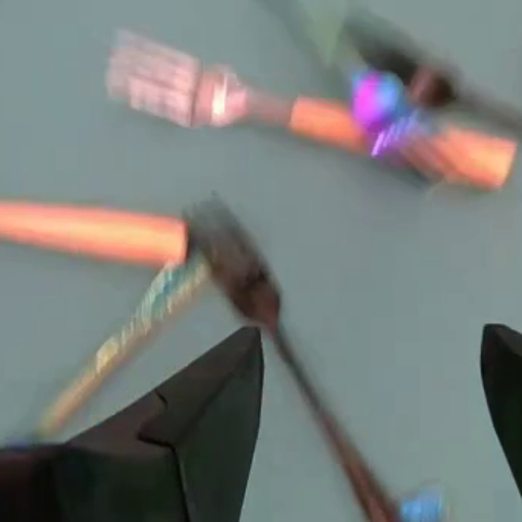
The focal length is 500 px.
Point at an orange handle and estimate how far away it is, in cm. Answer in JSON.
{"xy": [113, 235], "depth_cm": 24.5}
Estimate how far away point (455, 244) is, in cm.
25.5
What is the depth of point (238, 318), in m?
0.255
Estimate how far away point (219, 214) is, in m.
0.255
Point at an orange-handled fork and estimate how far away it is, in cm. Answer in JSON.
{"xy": [191, 93], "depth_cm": 25.4}
